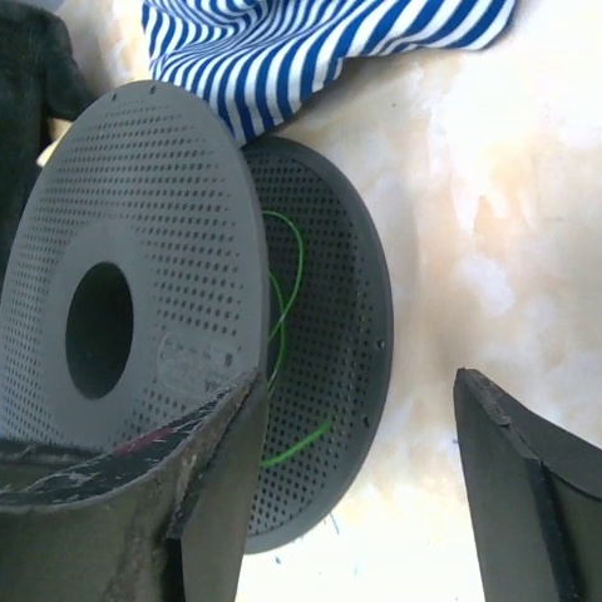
Given the black round spool at <335, 373> and the striped cloth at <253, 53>, the closer one to the gripper is the black round spool.
